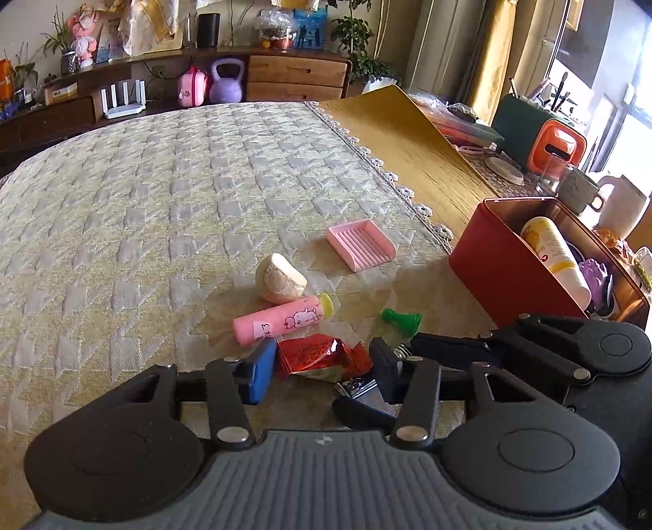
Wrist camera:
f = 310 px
Operator: For the mug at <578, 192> to end up horizontally centred in the image, which way sideways does it need to move?
Robot: left
Operator: Is the gripper opening of 0.03 metres wide enough to fit around the pink tube? Return a boolean.
Robot: true
Operator: quick one: does the mug move right or left to get to the pink comb tray at <361, 244>?
Robot: left
Operator: The pink tube: which way does the mug have to move to get there, right or left?
Robot: left
Operator: does moving the pink tube to the mug mean bringing it closer to the camera or farther from the camera?
Robot: farther
Operator: Does the mug lie closer to the camera than the pink comb tray at <361, 244>, or farther from it?
Robot: farther
Operator: Moving the mug toward the pink tube: up or down, as seen in the picture?
Robot: down
